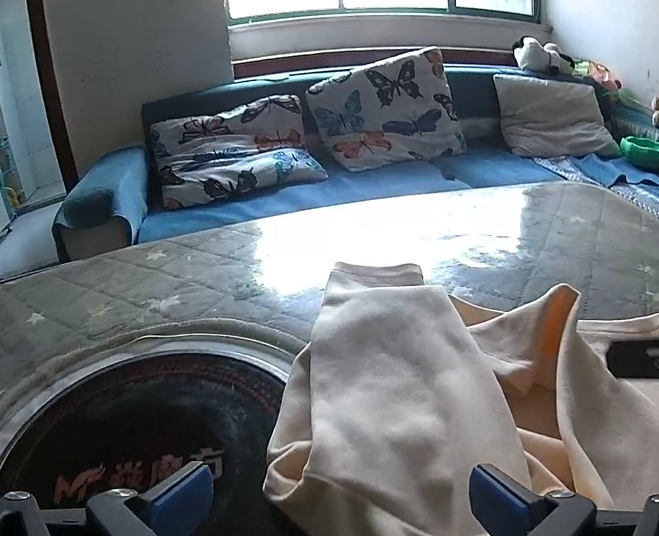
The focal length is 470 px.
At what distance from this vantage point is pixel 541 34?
2578 millimetres

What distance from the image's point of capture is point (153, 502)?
0.099 m

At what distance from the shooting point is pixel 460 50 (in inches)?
92.63

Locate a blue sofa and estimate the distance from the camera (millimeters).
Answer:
(403, 181), 1623 millimeters

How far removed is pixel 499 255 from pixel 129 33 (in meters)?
1.879

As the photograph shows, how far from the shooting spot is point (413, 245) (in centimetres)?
45.7

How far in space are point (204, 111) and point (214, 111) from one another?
38 millimetres

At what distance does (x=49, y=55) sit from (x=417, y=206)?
1.871 m

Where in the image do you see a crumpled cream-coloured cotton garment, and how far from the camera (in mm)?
[403, 404], 232 mm

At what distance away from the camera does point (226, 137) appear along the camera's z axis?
1728mm

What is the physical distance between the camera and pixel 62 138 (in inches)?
70.06

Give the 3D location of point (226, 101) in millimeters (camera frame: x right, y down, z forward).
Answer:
(-413, -686, 1805)

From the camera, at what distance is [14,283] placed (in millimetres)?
492

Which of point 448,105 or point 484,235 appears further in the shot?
point 448,105

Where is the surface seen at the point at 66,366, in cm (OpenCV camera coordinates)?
(-21.5, 7.2, 33.6)

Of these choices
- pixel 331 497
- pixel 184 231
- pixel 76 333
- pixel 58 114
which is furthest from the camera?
pixel 58 114

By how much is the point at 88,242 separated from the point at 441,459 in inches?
48.99

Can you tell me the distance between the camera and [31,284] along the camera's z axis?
480 mm

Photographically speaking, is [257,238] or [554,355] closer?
[554,355]
